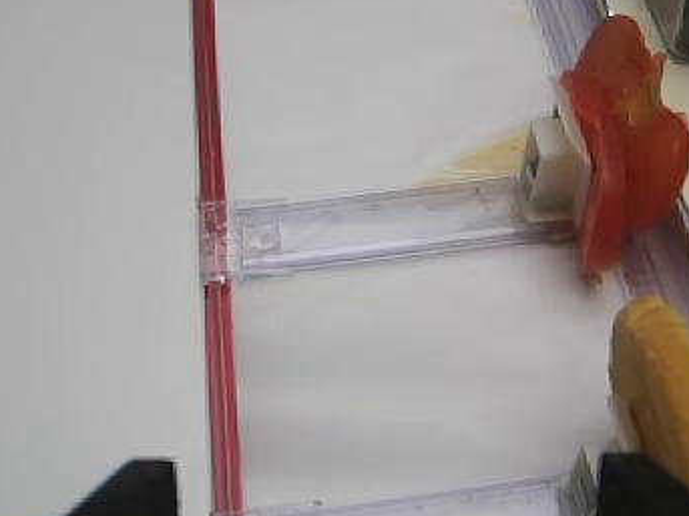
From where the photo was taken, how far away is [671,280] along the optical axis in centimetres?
36.2

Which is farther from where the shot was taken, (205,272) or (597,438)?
(205,272)

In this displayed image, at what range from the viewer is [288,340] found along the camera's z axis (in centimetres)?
36.1

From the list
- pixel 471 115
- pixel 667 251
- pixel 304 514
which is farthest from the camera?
pixel 471 115

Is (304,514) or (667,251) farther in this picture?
(667,251)

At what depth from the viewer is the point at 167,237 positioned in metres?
0.389

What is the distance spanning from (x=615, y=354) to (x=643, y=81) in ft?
0.338

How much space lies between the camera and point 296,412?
345 millimetres

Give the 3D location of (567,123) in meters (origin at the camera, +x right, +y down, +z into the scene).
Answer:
(0.078, -0.047, 0.343)

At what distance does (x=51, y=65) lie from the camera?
444 millimetres

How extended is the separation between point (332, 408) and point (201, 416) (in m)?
0.046

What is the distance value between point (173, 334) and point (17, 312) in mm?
60

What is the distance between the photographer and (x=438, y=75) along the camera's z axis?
0.434m

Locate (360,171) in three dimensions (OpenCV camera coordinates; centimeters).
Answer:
(0.7, -3.5, 40.5)

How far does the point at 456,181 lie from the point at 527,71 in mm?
72

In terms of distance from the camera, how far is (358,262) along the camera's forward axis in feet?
1.243

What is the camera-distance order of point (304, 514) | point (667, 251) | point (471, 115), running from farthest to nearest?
point (471, 115), point (667, 251), point (304, 514)

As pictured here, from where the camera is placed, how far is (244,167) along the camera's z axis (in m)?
0.408

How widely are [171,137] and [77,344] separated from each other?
0.102 m

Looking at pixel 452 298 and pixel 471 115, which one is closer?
pixel 452 298

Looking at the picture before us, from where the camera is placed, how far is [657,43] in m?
0.433

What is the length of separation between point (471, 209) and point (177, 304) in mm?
120

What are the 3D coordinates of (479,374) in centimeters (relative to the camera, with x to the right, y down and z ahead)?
(4.8, 4.2, 35.0)
